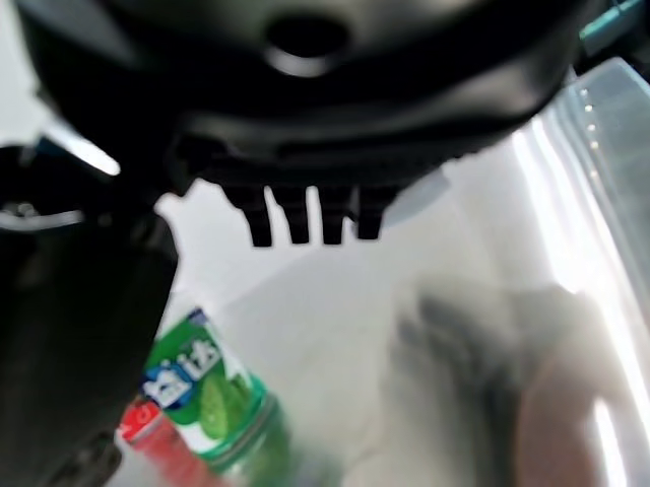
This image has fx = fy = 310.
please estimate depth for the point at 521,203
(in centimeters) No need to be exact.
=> 21 centimeters.
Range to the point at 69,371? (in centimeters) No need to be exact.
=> 6 centimeters.
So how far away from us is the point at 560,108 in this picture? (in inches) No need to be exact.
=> 12 inches.
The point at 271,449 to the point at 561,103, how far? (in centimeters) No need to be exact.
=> 41 centimeters.
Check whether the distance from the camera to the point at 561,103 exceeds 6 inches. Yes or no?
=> Yes.
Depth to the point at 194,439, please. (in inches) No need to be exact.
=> 6 inches.
